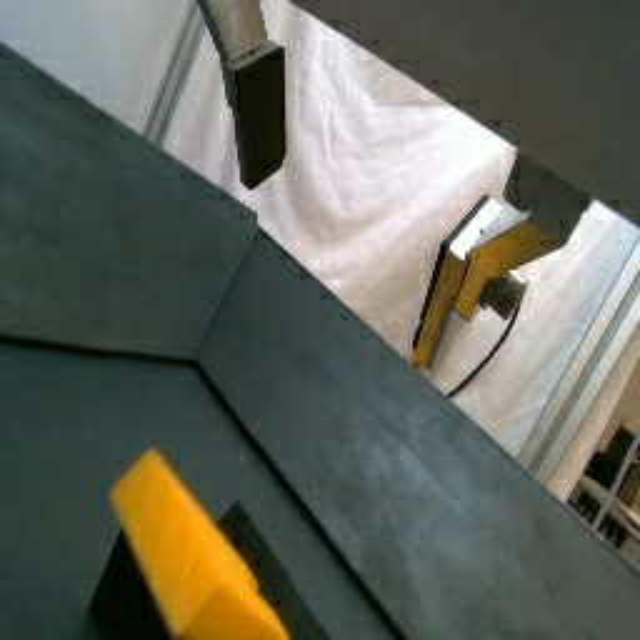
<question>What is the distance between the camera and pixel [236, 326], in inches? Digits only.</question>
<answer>21.4</answer>
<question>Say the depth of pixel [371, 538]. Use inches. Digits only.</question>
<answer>15.5</answer>
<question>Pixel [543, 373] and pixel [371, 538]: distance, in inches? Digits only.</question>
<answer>11.9</answer>
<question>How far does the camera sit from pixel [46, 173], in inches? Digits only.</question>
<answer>14.7</answer>
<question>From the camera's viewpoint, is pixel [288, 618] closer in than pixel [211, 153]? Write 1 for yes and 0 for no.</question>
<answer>1</answer>
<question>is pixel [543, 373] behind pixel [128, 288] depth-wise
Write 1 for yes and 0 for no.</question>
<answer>1</answer>
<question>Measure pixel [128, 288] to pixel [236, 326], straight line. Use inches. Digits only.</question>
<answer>5.9</answer>
